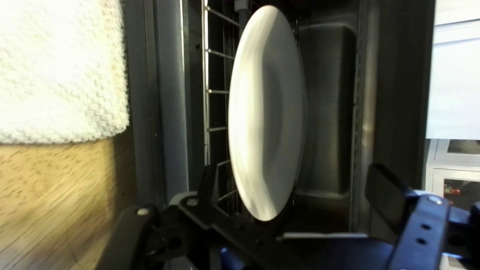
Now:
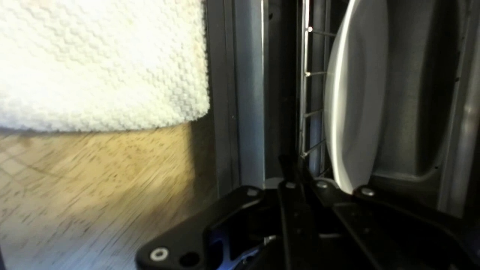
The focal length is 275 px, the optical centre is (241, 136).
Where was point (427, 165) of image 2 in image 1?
[347, 184]
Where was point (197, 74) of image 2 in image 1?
[114, 92]
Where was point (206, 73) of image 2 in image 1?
[125, 92]
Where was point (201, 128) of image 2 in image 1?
[125, 147]
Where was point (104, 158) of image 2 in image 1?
[7, 172]
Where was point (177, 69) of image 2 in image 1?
[93, 86]
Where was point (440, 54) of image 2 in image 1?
[351, 87]
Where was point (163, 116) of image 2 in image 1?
[77, 130]
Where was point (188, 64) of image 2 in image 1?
[105, 82]
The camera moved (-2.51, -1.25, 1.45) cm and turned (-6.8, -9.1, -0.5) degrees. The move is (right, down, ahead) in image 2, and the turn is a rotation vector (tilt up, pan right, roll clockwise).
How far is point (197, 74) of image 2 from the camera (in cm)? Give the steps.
In image 1: (114, 92)
Lens distortion: small
Corrected for the turn = (114, 92) rotated by (6.8, 9.1, 0.5) degrees = (162, 60)
Parallax in x = 162 - 197 = -35 px
Pixels from centre = 162 - 241 = -79 px
Depth = (focal length * move right - pixels from centre * move ahead) / parallax = (275 * (-2.51) - (-79) * 1.45) / (-35) = (-690.25 - (-114.55)) / (-35) = -575.7 / (-35) = 16.4 cm
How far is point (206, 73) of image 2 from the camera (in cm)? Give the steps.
In image 1: (125, 92)
Lens distortion: small
Corrected for the turn = (125, 92) rotated by (6.8, 9.1, 0.5) degrees = (172, 60)
Parallax in x = 172 - 206 = -34 px
Pixels from centre = 172 - 241 = -69 px
Depth = (focal length * move right - pixels from centre * move ahead) / parallax = (275 * (-2.51) - (-69) * 1.45) / (-34) = (-690.25 - (-100.05)) / (-34) = -590.2 / (-34) = 17.4 cm
